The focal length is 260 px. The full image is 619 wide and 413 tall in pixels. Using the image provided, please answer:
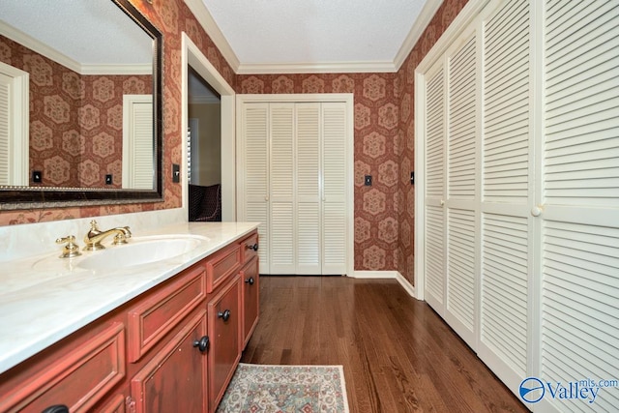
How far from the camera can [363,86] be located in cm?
307

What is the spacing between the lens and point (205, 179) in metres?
4.19

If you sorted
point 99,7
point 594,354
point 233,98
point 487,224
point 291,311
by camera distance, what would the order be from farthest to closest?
point 233,98
point 291,311
point 487,224
point 99,7
point 594,354

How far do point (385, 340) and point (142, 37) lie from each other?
2.39 metres

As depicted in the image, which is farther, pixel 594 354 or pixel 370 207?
pixel 370 207

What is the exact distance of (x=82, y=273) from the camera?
0.68m

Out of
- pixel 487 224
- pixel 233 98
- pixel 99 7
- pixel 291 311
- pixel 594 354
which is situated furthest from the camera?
pixel 233 98

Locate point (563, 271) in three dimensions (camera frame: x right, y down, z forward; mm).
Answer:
(1014, 259, 1035)

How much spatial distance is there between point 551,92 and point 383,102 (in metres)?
2.14

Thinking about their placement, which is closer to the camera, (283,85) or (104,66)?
(104,66)

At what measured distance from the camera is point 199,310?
0.96m

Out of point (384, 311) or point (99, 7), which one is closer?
point (99, 7)

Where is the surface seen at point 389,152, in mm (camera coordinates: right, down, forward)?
(944, -641, 3068)

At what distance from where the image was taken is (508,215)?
1324mm

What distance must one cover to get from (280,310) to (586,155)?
6.86 feet

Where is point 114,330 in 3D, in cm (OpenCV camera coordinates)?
(-42, 26, 55)

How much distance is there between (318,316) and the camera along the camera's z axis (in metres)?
2.12

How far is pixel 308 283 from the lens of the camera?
2.89 m

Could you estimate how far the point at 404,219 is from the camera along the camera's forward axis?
2.86 metres

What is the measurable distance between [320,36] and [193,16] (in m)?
1.10

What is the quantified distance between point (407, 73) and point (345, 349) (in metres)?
2.66

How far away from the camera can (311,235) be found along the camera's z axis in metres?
3.16

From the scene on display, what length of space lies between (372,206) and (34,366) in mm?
2951
